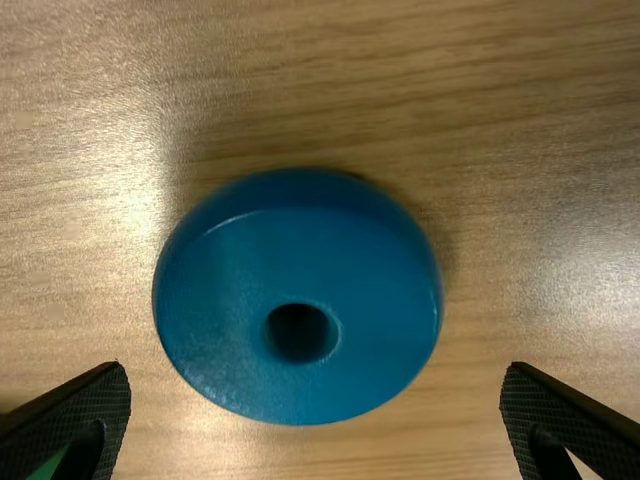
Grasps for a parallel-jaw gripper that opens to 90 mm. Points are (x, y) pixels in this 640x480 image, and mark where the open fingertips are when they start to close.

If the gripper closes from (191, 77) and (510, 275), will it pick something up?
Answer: No

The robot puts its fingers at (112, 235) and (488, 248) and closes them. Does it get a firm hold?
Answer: Yes

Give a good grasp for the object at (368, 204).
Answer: [[128, 282], [467, 297]]

